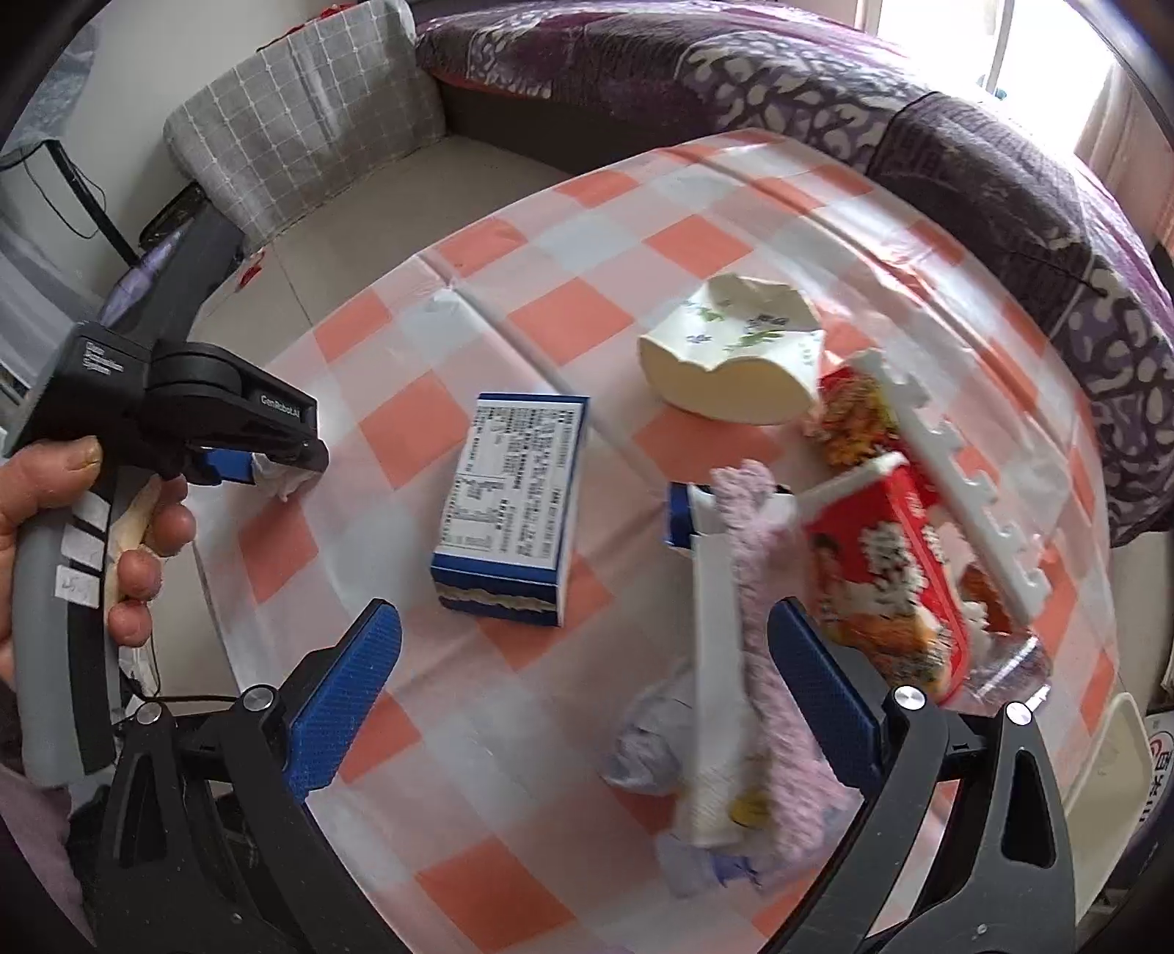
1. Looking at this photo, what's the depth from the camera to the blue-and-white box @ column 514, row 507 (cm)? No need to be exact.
19 cm
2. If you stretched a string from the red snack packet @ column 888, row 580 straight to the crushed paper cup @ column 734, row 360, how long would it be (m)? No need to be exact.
0.11 m
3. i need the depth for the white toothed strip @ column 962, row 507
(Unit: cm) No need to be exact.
14 cm
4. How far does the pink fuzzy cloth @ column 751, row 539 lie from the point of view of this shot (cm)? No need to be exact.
15 cm
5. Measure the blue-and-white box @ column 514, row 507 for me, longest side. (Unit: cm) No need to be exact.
11 cm
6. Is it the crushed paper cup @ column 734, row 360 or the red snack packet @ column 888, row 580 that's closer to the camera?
the red snack packet
